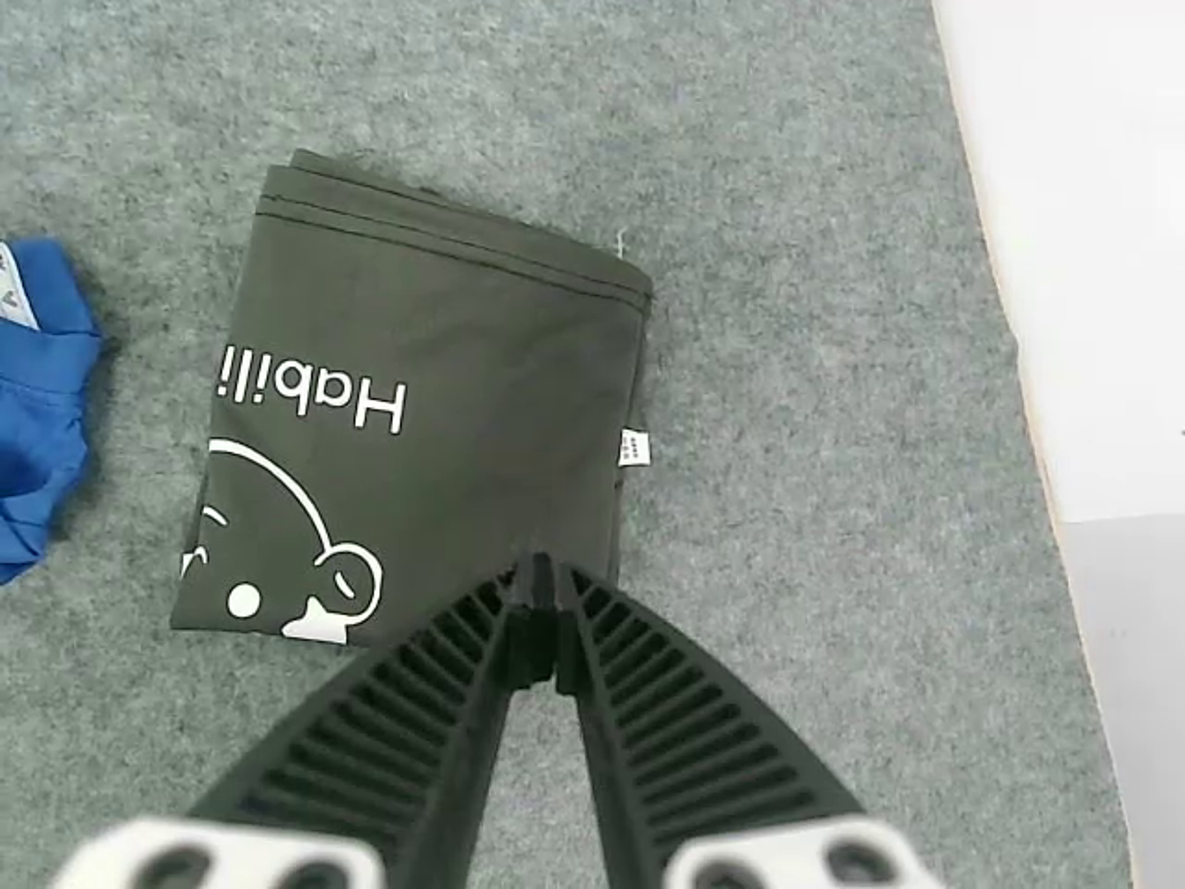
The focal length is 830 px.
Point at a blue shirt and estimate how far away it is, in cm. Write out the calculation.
Pixel: (47, 362)
Edge pixels: (49, 239), (49, 536)
Span in the image = 536 - 239 = 297 px
True span ~ 10.2 cm
Depth = focal length * true span / span in the image = 830 * 10.2 / 297 = 28.5 cm
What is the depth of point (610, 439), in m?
0.333
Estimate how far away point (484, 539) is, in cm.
31.8
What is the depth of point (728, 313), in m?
0.389
